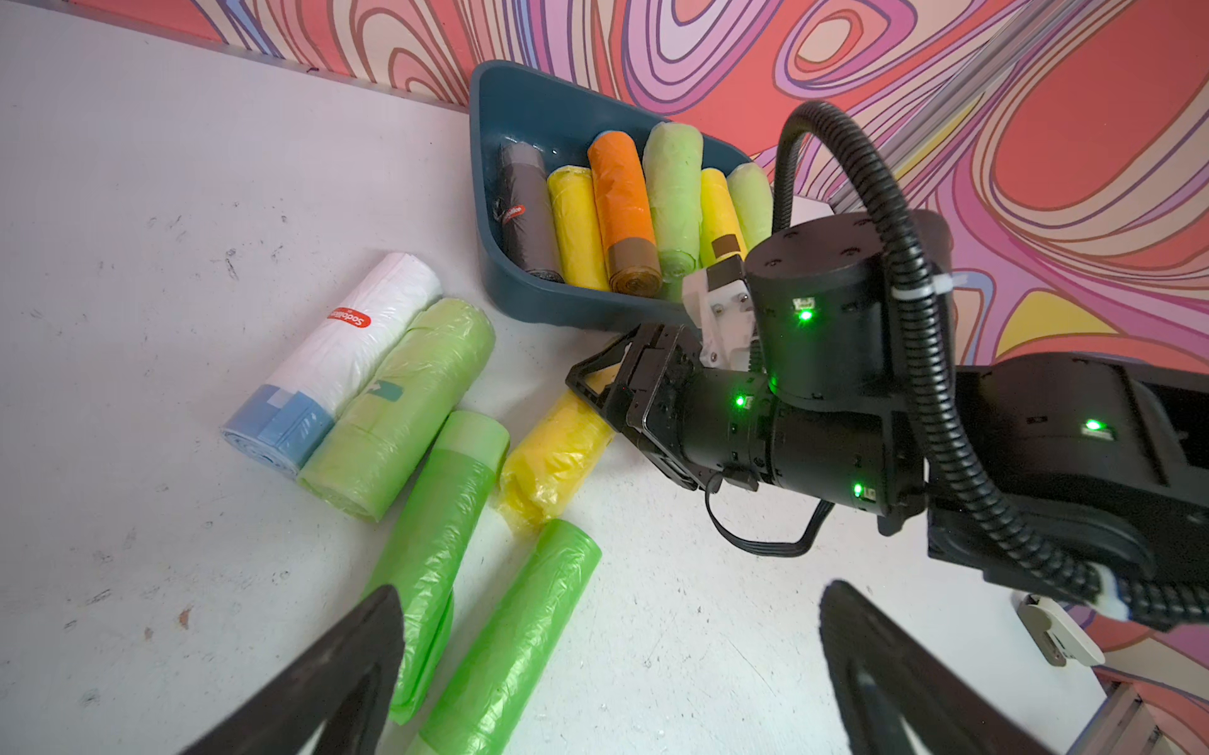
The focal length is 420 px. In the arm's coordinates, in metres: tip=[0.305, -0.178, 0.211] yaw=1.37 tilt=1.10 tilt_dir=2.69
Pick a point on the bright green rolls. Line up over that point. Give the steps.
Bright green rolls: at (516, 628)
Where the gripper would land: (455, 642)
Offset right in the picture ≈ 0.024 m
Offset up in the picture ≈ 0.005 m
Picture right, in the arm's axes = (cos(yaw), sin(yaw)) = (cos(1.37), sin(1.37)) = (0.199, 0.980)
Picture up, in the arm's axes = (-sin(yaw), cos(yaw)) = (-0.980, 0.199)
Move = offset right × picture right + offset up × picture up = 0.024 × (0.199, 0.980) + 0.005 × (-0.980, 0.199) = (0.000, 0.025) m
New position = tip + move = (0.305, -0.178) + (0.000, 0.025) = (0.305, -0.153) m
Length of the move = √(0.000² + 0.025²) = 0.025 m
Lined up before moving (within 0.02 m)? 0.025 ≥ 0.02, so no
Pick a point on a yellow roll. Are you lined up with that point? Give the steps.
Yellow roll: at (556, 456)
Where the gripper would land: (455, 642)
Offset right in the picture ≈ 0.035 m
Offset up in the picture ≈ 0.093 m
Picture right, in the arm's axes = (cos(yaw), sin(yaw)) = (cos(1.37), sin(1.37)) = (0.199, 0.980)
Picture up, in the arm's axes = (-sin(yaw), cos(yaw)) = (-0.980, 0.199)
Move = offset right × picture right + offset up × picture up = 0.035 × (0.199, 0.980) + 0.093 × (-0.980, 0.199) = (-0.084, 0.053) m
New position = tip + move = (0.305, -0.178) + (-0.084, 0.053) = (0.221, -0.125) m
Length of the move = √((-0.084)² + 0.053²) = 0.099 m
Lined up (within 0.02 m)? 0.099 ≥ 0.02, so no
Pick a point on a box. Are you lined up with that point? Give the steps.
Box: at (522, 295)
Where the gripper would land: (455, 642)
Offset right in the picture ≈ 0.000 m
Offset up in the picture ≈ 0.202 m
Picture right, in the arm's axes = (cos(yaw), sin(yaw)) = (cos(1.37), sin(1.37)) = (0.199, 0.980)
Picture up, in the arm's axes = (-sin(yaw), cos(yaw)) = (-0.980, 0.199)
Move = offset right × picture right + offset up × picture up = 0.000 × (0.199, 0.980) + 0.202 × (-0.980, 0.199) = (-0.198, 0.040) m
New position = tip + move = (0.305, -0.178) + (-0.198, 0.040) = (0.107, -0.138) m
Length of the move = √((-0.198)² + 0.040²) = 0.202 m
Lined up (within 0.02 m)? 0.202 ≥ 0.02, so no
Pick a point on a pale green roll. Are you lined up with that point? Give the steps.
Pale green roll: at (400, 399)
Where the gripper would land: (455, 642)
Offset right in the picture ≈ -0.060 m
Offset up in the picture ≈ 0.109 m
Picture right, in the arm's axes = (cos(yaw), sin(yaw)) = (cos(1.37), sin(1.37)) = (0.199, 0.980)
Picture up, in the arm's axes = (-sin(yaw), cos(yaw)) = (-0.980, 0.199)
Move = offset right × picture right + offset up × picture up = -0.060 × (0.199, 0.980) + 0.109 × (-0.980, 0.199) = (-0.119, -0.037) m
New position = tip + move = (0.305, -0.178) + (-0.119, -0.037) = (0.186, -0.215) m
Length of the move = √((-0.119)² + (-0.037)²) = 0.125 m
Lined up (within 0.02 m)? 0.125 ≥ 0.02, so no
